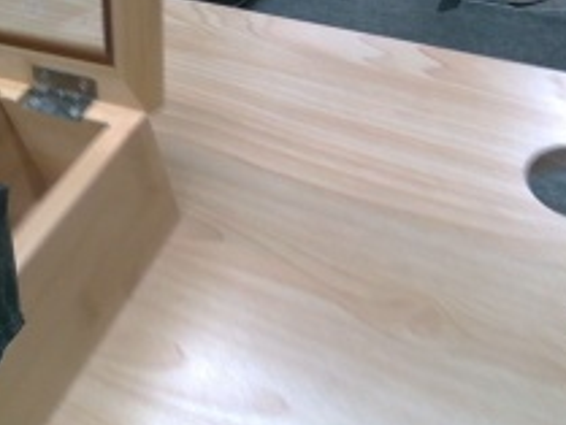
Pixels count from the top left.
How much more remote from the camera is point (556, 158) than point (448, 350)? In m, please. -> About 0.066 meters.
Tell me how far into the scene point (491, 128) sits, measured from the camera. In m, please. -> About 0.327 meters.
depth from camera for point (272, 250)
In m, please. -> About 0.289 meters.
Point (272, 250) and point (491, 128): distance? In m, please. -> About 0.141 meters.
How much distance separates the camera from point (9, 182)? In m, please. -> About 0.292 meters.
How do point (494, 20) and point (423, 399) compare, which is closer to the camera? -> Point (423, 399).
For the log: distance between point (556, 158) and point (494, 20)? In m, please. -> About 1.281 meters.
